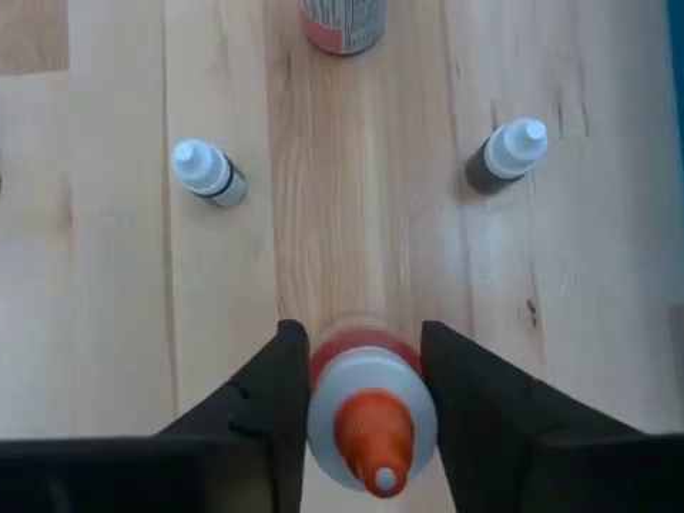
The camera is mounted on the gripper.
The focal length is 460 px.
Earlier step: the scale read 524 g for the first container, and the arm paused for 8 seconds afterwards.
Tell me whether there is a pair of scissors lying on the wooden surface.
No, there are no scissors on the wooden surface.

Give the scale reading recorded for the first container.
524 g

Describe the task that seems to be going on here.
The gripper seems to be picking up or placing a bottle on a wooden table.

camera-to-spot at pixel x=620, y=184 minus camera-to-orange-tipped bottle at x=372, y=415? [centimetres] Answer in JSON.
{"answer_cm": 11.1}

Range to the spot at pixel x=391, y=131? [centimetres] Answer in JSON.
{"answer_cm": 19.7}

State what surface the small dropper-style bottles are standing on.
On a light wooden tabletop.

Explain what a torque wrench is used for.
A torque wrench is used to tighten bolts or nuts to a specific torque.

